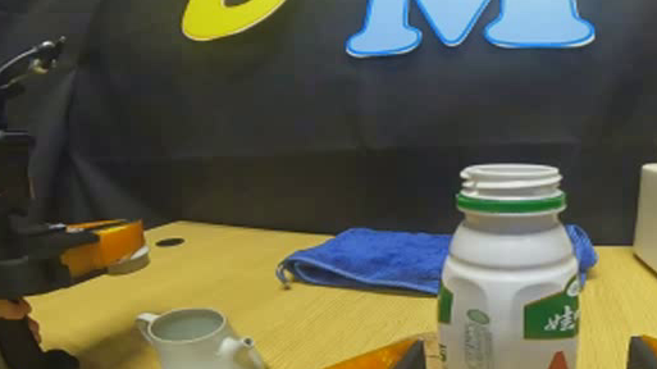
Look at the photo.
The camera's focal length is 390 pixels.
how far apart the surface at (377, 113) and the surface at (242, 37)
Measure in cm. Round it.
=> about 36 cm
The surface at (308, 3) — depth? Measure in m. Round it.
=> about 0.62 m
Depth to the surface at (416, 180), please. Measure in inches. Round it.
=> about 23 in
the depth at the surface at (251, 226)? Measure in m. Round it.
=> about 0.78 m
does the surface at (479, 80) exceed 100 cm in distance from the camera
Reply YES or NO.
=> NO
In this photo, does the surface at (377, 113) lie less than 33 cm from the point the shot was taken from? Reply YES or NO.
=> NO
